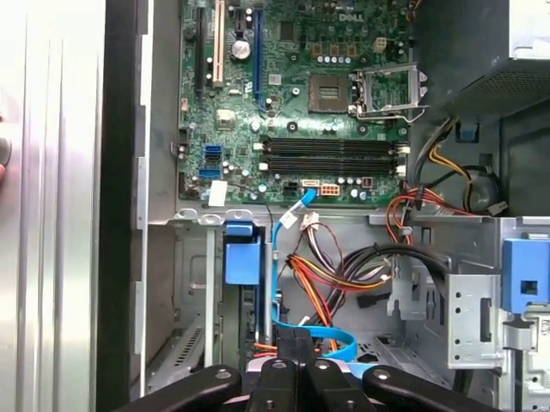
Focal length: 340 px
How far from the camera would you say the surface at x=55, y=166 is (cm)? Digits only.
37.5
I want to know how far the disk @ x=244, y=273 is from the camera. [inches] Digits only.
8.6
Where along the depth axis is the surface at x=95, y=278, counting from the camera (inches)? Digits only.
14.8
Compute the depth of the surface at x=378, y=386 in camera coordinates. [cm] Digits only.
10.4
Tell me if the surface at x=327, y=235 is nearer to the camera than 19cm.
Nope
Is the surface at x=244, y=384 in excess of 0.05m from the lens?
Yep
